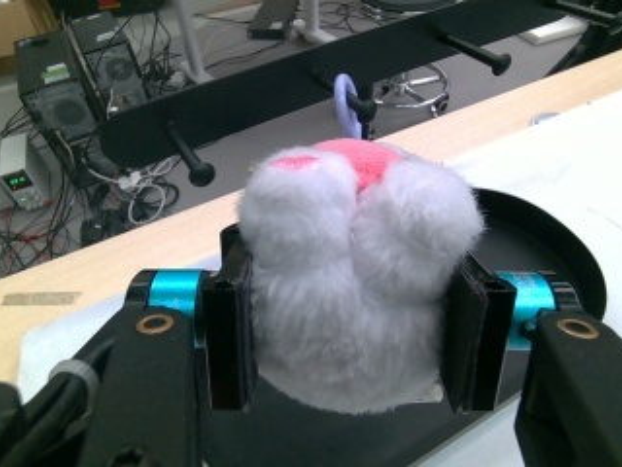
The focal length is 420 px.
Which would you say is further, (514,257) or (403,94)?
(403,94)

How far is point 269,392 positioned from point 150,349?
225mm

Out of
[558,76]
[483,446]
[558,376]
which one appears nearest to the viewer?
[558,376]

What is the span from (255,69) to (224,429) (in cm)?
20.9

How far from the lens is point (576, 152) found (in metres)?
0.418

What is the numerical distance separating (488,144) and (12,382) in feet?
1.521

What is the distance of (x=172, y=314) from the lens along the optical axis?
0.074m

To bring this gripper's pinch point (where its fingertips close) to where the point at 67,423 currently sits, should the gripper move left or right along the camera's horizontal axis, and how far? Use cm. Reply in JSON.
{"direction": "left", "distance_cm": 4.2}

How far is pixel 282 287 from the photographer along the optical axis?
83mm

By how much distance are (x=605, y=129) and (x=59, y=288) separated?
550 mm

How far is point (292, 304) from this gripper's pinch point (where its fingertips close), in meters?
0.034

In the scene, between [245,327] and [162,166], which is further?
[162,166]

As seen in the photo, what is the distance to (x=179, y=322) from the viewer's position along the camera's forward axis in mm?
72

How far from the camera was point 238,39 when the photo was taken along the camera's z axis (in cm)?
205.0

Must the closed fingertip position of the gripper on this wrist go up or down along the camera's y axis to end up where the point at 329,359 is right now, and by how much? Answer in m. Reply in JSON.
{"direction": "down", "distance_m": 0.018}

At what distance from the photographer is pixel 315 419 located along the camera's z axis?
262 millimetres

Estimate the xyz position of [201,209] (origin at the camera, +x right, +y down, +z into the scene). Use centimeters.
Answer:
(-10.9, -2.4, 41.3)

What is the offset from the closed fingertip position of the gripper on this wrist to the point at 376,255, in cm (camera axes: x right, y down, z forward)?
(0.5, -0.2, -3.2)

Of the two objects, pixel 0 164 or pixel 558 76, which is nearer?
pixel 558 76

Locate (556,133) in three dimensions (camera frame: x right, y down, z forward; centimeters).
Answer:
(25.3, -10.3, 43.9)

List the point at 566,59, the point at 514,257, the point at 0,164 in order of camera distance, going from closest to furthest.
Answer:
1. the point at 514,257
2. the point at 0,164
3. the point at 566,59

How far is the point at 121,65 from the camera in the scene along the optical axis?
1368mm

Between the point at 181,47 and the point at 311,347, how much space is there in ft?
7.164

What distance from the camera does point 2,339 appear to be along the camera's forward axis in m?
0.322

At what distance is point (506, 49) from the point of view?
1897 millimetres

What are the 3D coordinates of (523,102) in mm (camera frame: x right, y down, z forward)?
(256, -158, 511)

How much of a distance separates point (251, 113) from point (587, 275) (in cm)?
26.4
